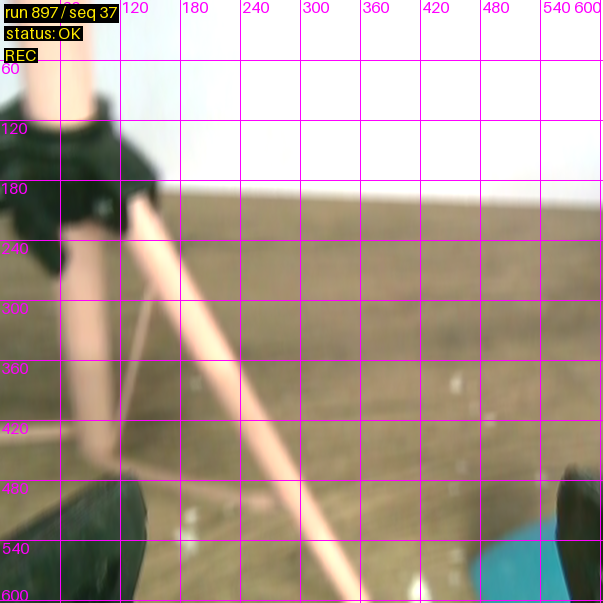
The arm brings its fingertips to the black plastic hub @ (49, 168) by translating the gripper 9 cm to the left, 5 cm up and 8 cm forward.
